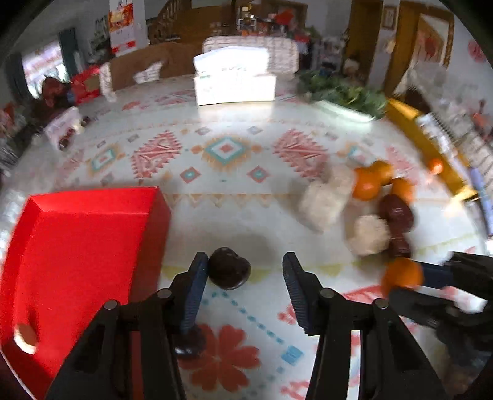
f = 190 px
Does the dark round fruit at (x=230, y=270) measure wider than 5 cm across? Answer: no
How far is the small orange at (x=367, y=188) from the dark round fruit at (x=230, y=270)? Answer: 14.4 cm
